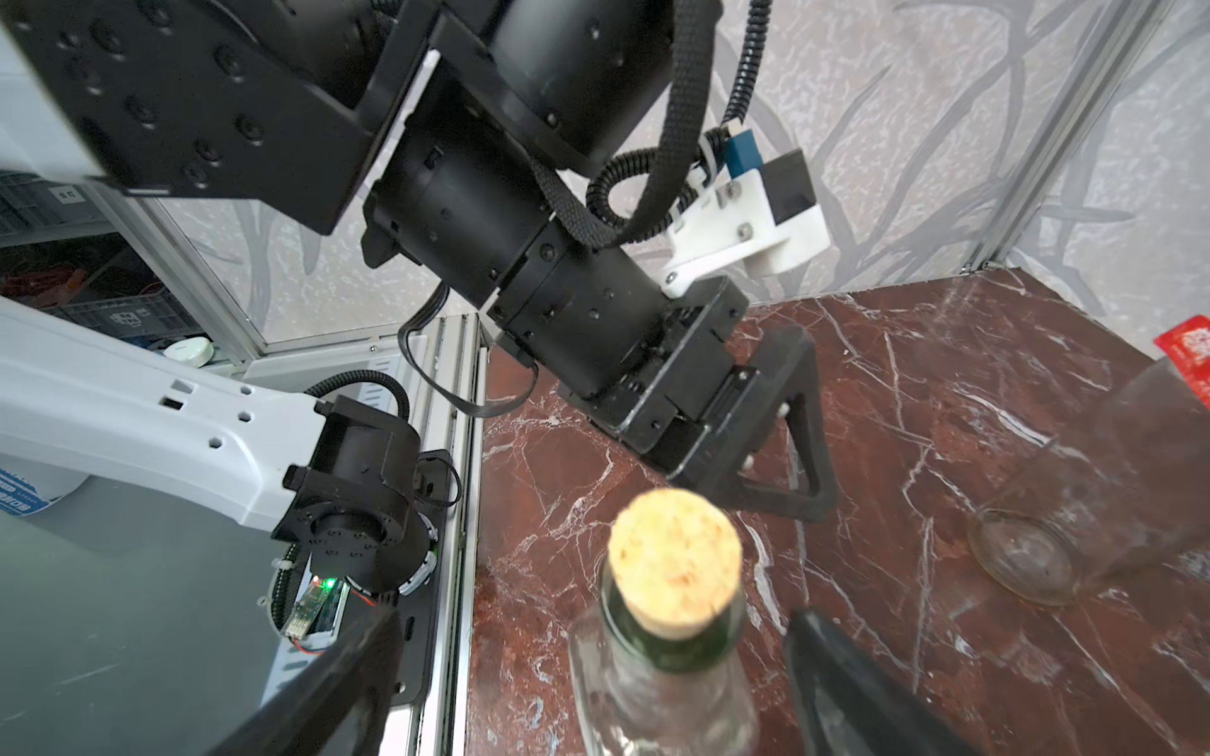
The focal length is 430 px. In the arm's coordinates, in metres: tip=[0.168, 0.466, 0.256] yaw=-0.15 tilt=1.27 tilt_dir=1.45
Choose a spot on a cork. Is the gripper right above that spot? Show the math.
Cork: at (674, 539)
Going straight down, the gripper lands at: (594, 623)
Error right in the picture: about 0.016 m
Error up in the picture: about 0.002 m
Picture right, in the arm's axes = (cos(yaw), sin(yaw)) = (cos(-0.15), sin(-0.15)) = (0.989, -0.149)
Picture up, in the arm's axes = (-sin(yaw), cos(yaw)) = (0.149, 0.989)
Move = error right * picture right + error up * picture up = 0.016 * (0.989, -0.149) + 0.002 * (0.149, 0.989) = (0.016, 0.000) m
Goal = tip + move = (0.168, 0.466) + (0.016, 0.000) = (0.184, 0.466) m
Distance to move = sqrt(0.016^2 + 0.000^2) = 0.016 m
Lined up (within 0.02 m)? 0.016 < 0.02, so yes
